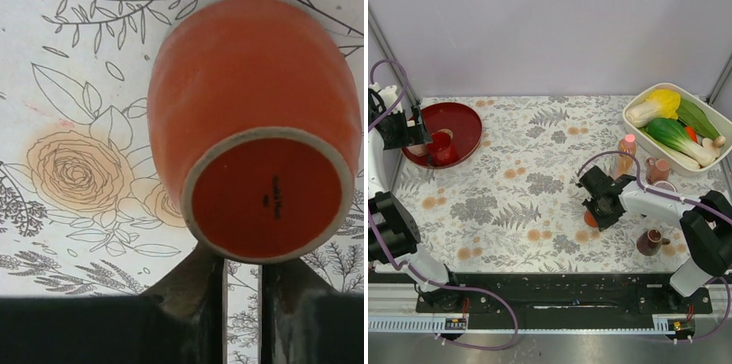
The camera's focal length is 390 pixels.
Query: How far does the camera sit from the orange cup seen at (257, 137)? Roughly is fine. Write numbers in words.
Result: Eight centimetres.
Query: Depth check: is point (321, 104) in front of point (248, 298) from the camera's point of view? Return a boolean.
Result: True
Query: Point (189, 16) further away than point (251, 286)? Return a boolean.
Result: True
Query: Tell me the distance from the camera to point (226, 112). Roughly is fine. Write numbers in words.
Result: Eight centimetres.
Query: quick q: point (177, 109) under 20 centimetres from the cam? Return a boolean.
Result: True
Query: From where this photo was taken, how far away is point (69, 9)? Roughly is fine. Write numbers in words.
Result: Twelve centimetres.
